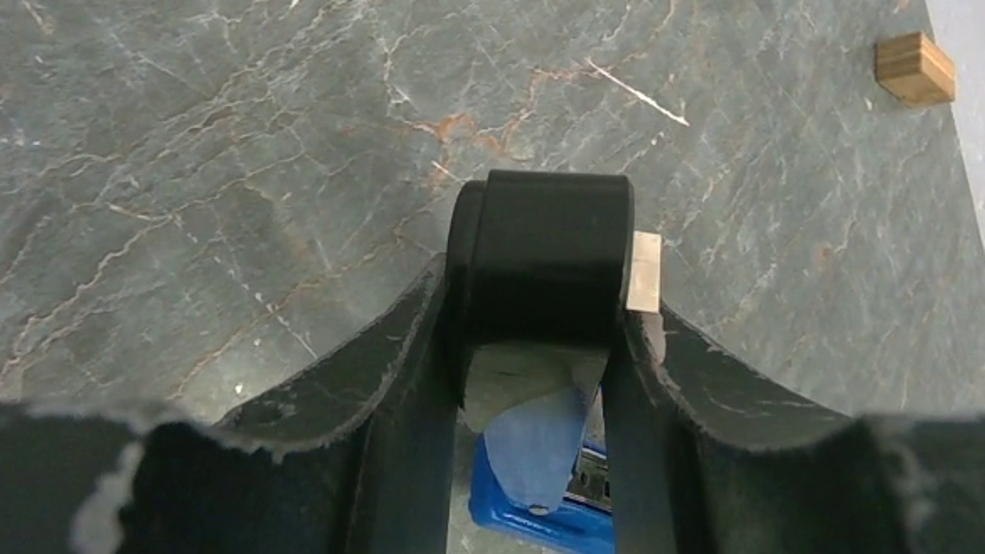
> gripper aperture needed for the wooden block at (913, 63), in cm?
5.3 centimetres.
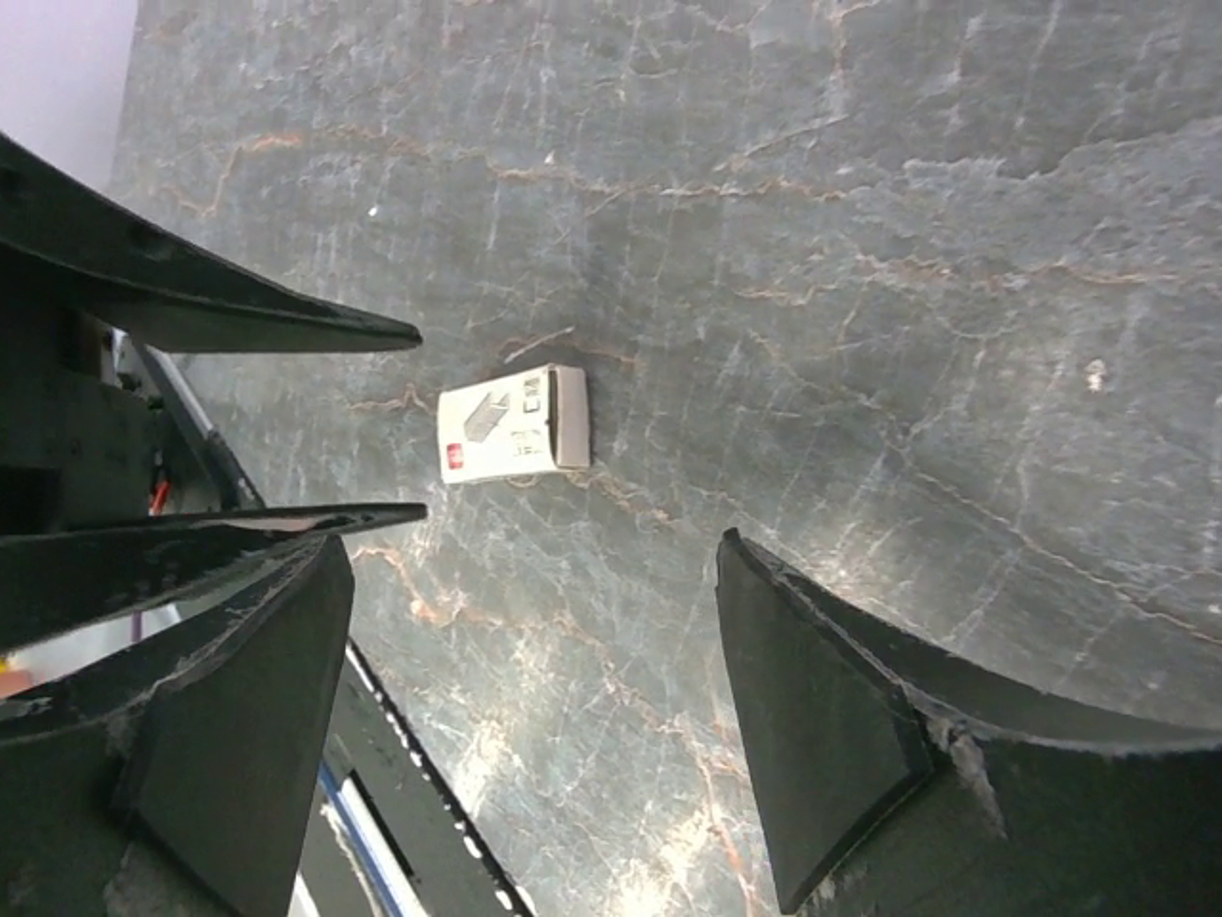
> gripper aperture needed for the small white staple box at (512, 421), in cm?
3.0 centimetres.
